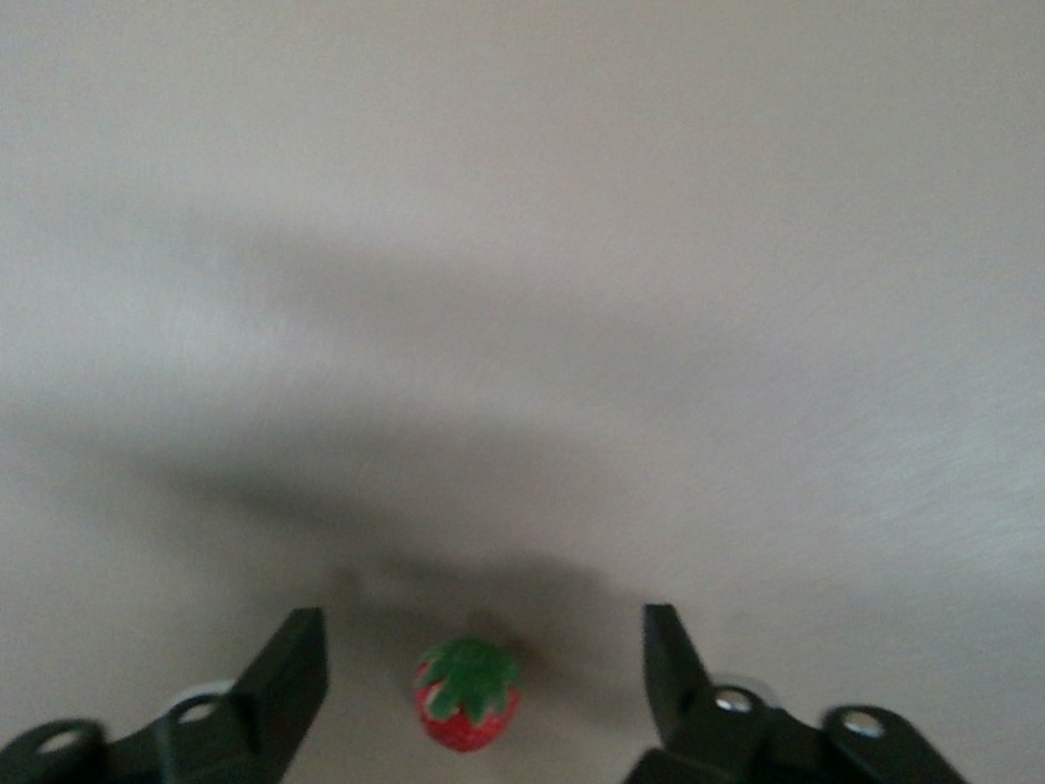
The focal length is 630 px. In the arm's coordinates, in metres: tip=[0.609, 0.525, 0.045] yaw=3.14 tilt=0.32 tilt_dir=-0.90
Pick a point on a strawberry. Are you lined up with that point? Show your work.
Strawberry: pixel (467, 694)
Going straight down, the gripper lands at: (516, 597)
Error right in the picture ≈ -0.009 m
Error up in the picture ≈ -0.023 m
Picture right, in the arm's axes = (cos(yaw), sin(yaw)) = (cos(3.14), sin(3.14)) = (-1.000, 0.002)
Picture up, in the arm's axes = (-sin(yaw), cos(yaw)) = (-0.002, -1.000)
Move = error right × picture right + error up × picture up = -0.009 × (-1.000, 0.002) + (-0.023) × (-0.002, -1.000) = (0.009, 0.023) m
Target = tip + move = (0.609, 0.525) + (0.009, 0.023) = (0.618, 0.548) m
Length of the move = √(0.009² + 0.023²) = 0.025 m
Lined up (within 0.02 m)? 0.025 ≥ 0.02, so no
